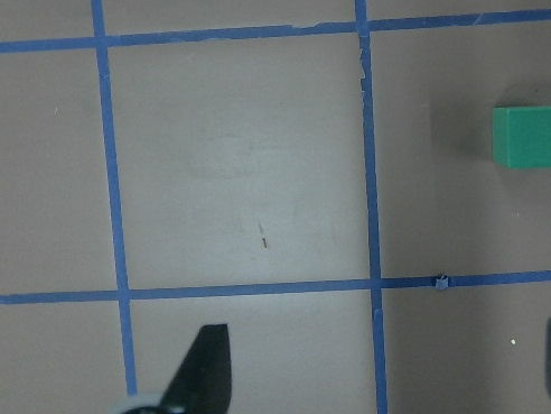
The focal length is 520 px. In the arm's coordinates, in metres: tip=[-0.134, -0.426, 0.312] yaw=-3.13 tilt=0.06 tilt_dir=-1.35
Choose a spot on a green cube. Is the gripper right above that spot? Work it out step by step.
Green cube: pixel (531, 139)
Where the gripper would land: (364, 190)
Offset right in the image ≈ 0.136 m
Offset up in the image ≈ 0.046 m
Image right, in the arm's axes = (cos(yaw), sin(yaw)) = (cos(-3.13), sin(-3.13)) = (-1.000, -0.012)
Image up, in the arm's axes = (-sin(yaw), cos(yaw)) = (0.012, -1.000)
Move = offset right · image right + offset up · image up = 0.136 · (-1.000, -0.012) + 0.046 · (0.012, -1.000) = (-0.135, -0.048) m
Target = tip + move = (-0.134, -0.426) + (-0.135, -0.048) = (-0.269, -0.474) m
Length of the move = √((-0.135)² + (-0.048)²) = 0.143 m
Lined up (within 0.02 m)? 0.143 ≥ 0.02, so no
